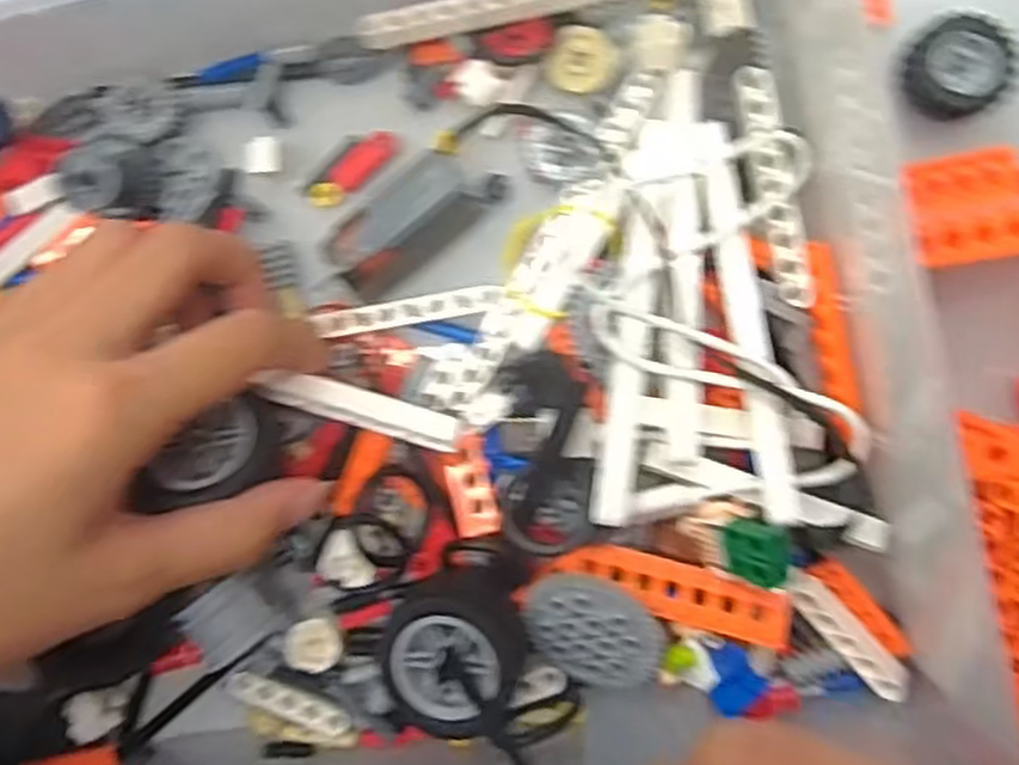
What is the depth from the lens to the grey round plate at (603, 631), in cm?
25.9
